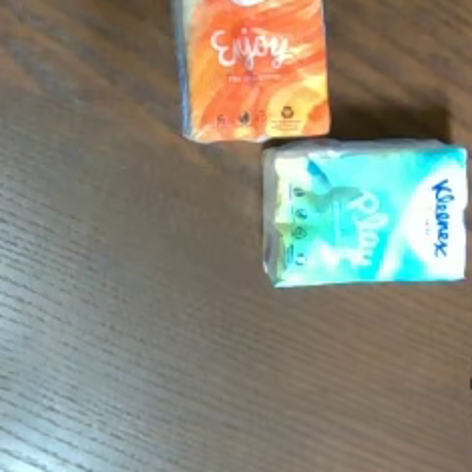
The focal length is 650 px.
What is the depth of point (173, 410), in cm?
27.3
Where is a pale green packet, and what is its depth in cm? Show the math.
Position in the image: (364, 199)
Edges: (266, 213), (462, 213)
Size in the image = 462 - 266 = 196 px
Actual size ≈ 7.3 cm
Depth = focal length * actual size / size in the image = 650 * 7.3 / 196 = 24.2 cm
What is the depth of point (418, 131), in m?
0.270
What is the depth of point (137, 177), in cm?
26.2
